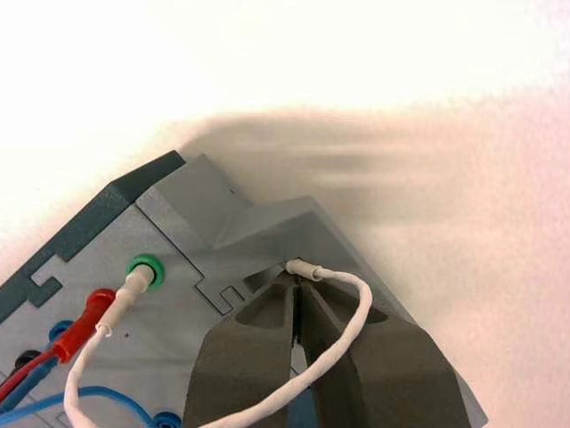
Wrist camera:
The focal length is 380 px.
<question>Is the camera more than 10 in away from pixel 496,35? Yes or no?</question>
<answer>no</answer>
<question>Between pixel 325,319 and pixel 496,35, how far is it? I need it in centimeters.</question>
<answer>It's about 16.1 cm.</answer>
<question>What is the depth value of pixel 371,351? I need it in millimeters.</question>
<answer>Approximately 77 mm.</answer>
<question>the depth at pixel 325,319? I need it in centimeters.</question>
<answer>Estimated at 9.5 cm.</answer>
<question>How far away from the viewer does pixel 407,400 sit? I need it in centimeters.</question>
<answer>About 7.1 cm from the camera.</answer>
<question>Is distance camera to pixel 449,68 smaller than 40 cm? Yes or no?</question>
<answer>yes</answer>
